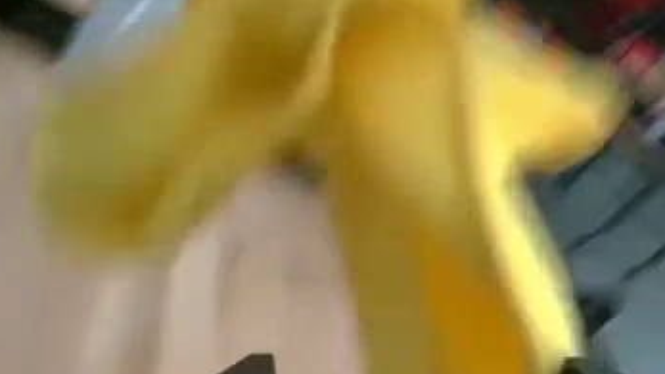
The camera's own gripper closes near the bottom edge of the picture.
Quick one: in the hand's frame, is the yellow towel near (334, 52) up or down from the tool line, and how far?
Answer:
5.3 centimetres up
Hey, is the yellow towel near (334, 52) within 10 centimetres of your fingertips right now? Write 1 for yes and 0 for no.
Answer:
1
